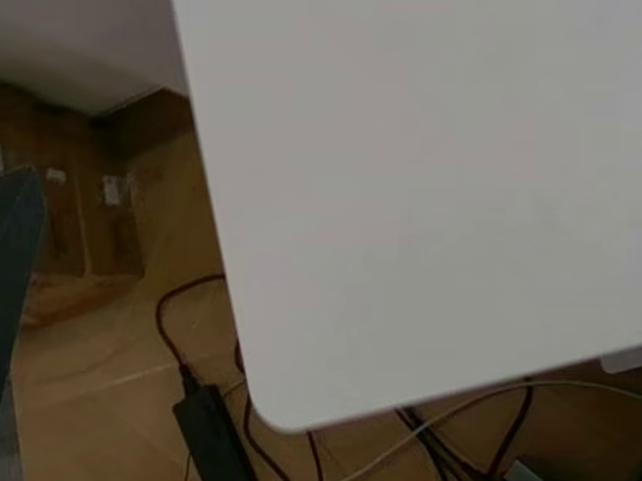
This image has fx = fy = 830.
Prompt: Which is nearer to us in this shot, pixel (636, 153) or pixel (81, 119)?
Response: pixel (636, 153)

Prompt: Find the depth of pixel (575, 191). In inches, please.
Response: 17.5

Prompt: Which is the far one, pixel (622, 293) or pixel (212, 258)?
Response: pixel (212, 258)

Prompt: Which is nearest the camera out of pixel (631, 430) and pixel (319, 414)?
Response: pixel (319, 414)

